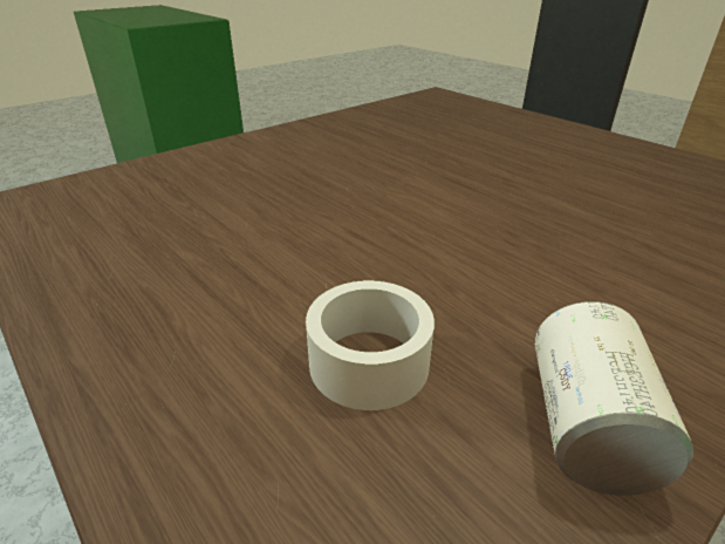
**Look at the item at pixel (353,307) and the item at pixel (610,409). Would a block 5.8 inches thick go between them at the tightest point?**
No

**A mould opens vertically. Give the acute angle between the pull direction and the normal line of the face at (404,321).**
90°

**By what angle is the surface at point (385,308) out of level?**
90°

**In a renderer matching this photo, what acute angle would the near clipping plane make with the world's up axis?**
34°

